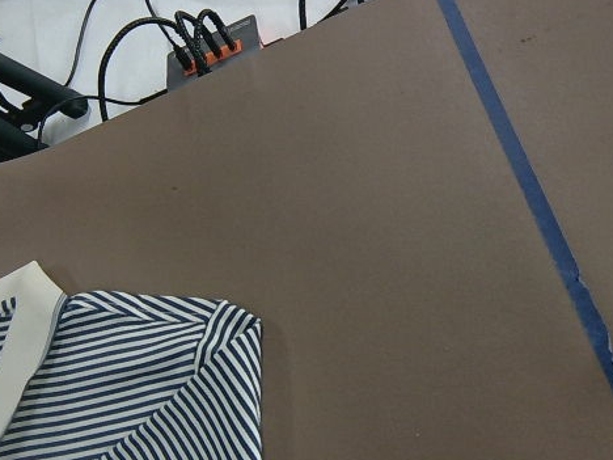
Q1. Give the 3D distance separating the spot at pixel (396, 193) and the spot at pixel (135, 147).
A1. 0.198 metres

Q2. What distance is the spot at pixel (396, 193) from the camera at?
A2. 0.371 metres

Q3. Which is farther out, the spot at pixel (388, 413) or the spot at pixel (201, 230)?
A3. The spot at pixel (201, 230)

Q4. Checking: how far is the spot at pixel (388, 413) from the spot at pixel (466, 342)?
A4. 0.058 metres

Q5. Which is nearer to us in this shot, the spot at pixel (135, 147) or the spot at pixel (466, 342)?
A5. The spot at pixel (466, 342)

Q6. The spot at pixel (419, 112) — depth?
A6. 0.382 metres

